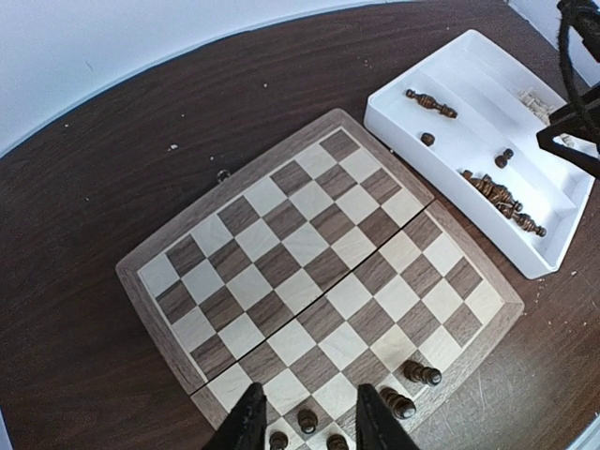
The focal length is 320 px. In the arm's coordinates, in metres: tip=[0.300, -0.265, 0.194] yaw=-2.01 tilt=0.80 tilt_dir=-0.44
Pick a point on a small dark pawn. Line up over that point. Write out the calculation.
Small dark pawn: pixel (307, 417)
Spot straight below the gripper: (310, 371)
Offset right in the picture ≈ -0.003 m
Offset up in the picture ≈ -0.038 m
Picture right, in the arm's axes = (cos(yaw), sin(yaw)) = (cos(-2.01), sin(-2.01)) = (-0.425, -0.905)
Picture up, in the arm's axes = (-sin(yaw), cos(yaw)) = (0.905, -0.425)
Move = offset right × picture right + offset up × picture up = -0.003 × (-0.425, -0.905) + (-0.038) × (0.905, -0.425) = (-0.033, 0.019) m
Target = tip + move = (0.300, -0.265) + (-0.033, 0.019) = (0.267, -0.246) m
Length of the move = √((-0.033)² + 0.019²) = 0.038 m
Lined up before moving (within 0.02 m)? 0.038 ≥ 0.02, so no
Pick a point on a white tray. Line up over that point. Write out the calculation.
White tray: pixel (472, 75)
Spot straight below the gripper: (310, 371)
Offset right in the picture ≈ 0.224 m
Offset up in the picture ≈ 0.357 m
Picture right, in the arm's axes = (cos(yaw), sin(yaw)) = (cos(-2.01), sin(-2.01)) = (-0.425, -0.905)
Picture up, in the arm's axes = (-sin(yaw), cos(yaw)) = (0.905, -0.425)
Move = offset right × picture right + offset up × picture up = 0.224 × (-0.425, -0.905) + 0.357 × (0.905, -0.425) = (0.228, -0.354) m
Target = tip + move = (0.300, -0.265) + (0.228, -0.354) = (0.528, -0.619) m
Length of the move = √(0.228² + (-0.354)²) = 0.421 m
Lined up before moving (within 0.02 m)? 0.421 ≥ 0.02, so no
